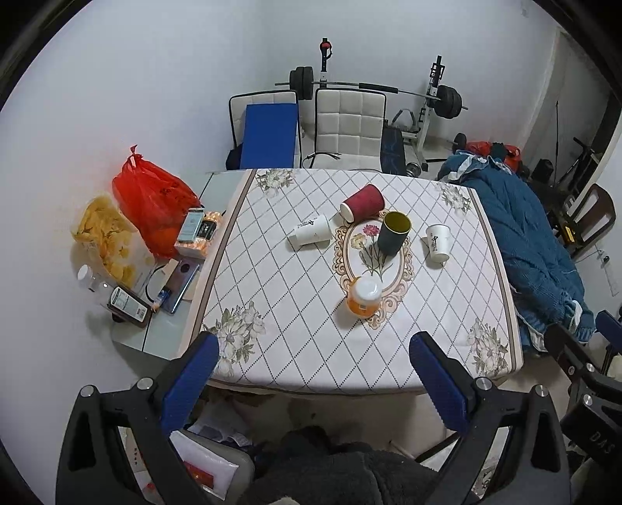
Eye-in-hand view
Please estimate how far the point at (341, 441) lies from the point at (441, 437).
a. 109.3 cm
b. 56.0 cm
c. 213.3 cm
b.

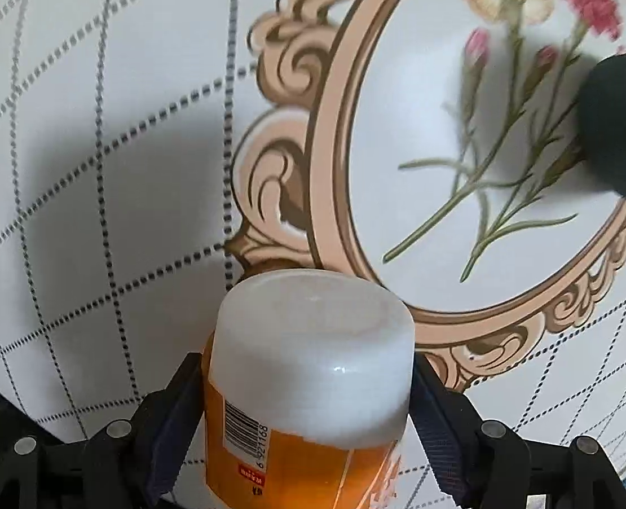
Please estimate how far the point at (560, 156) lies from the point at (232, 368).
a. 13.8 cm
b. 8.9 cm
a.

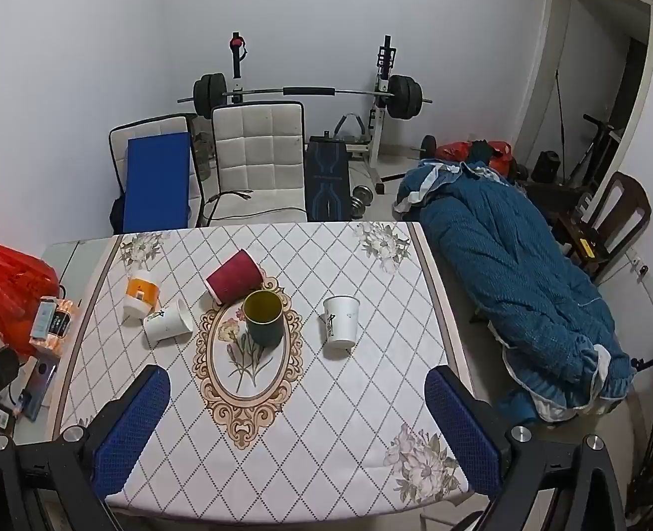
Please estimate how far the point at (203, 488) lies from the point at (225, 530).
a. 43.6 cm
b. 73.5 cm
b.

